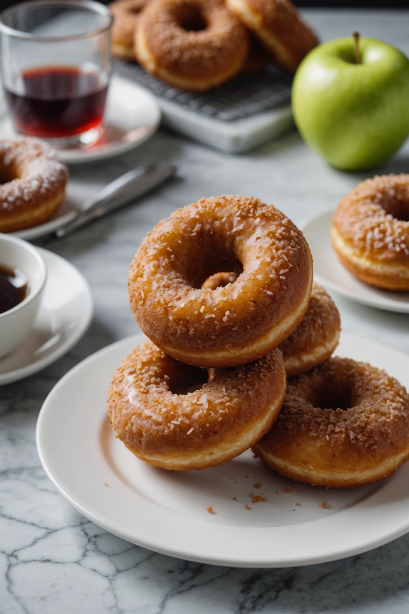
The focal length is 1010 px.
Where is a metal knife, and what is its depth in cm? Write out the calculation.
Location: (119, 193)
Edge pixels: (55, 233), (169, 164)
Apparent span = sqrt((169 - 55)^2 + (233 - 164)^2) = 133 px
Physical span: about 8.8 cm
Depth = focal length * physical span / apparent span = 1010 * 8.8 / 133 = 66.8 cm
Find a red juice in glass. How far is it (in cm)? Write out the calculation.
Location: (57, 101)
Edge pixels: (9, 106), (105, 96)
Apparent span = sqrt((105 - 9)^2 + (106 - 96)^2) = 97 px
Physical span: about 6.7 cm
Depth = focal length * physical span / apparent span = 1010 * 6.7 / 97 = 69.8 cm
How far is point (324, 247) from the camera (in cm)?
60.9
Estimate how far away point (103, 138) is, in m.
0.726
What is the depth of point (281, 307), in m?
0.449
